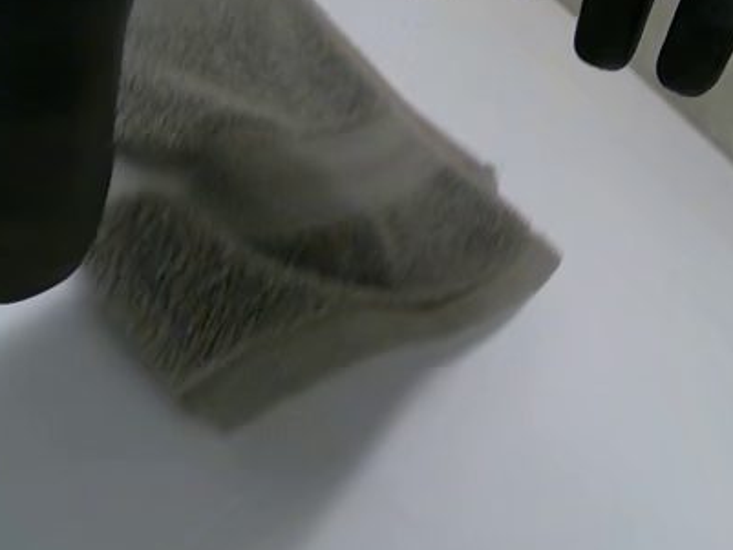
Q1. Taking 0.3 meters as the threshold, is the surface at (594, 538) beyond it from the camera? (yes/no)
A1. no

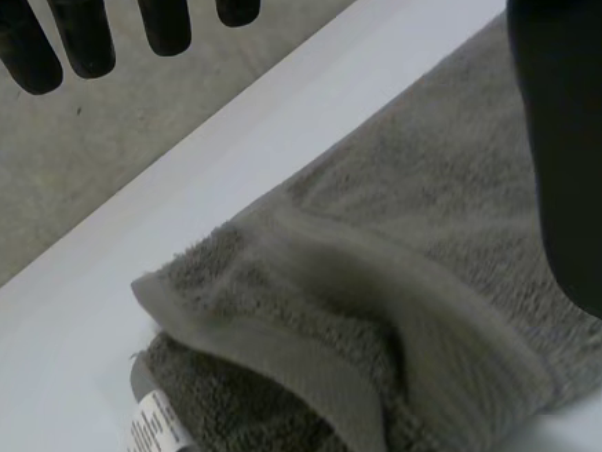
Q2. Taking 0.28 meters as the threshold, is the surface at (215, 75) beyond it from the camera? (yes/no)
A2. yes

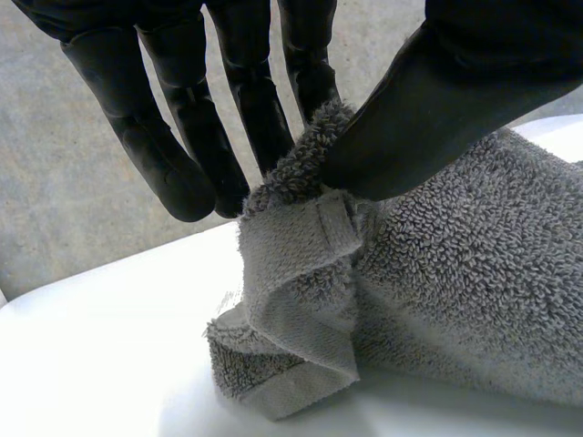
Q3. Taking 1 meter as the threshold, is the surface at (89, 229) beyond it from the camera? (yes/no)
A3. no

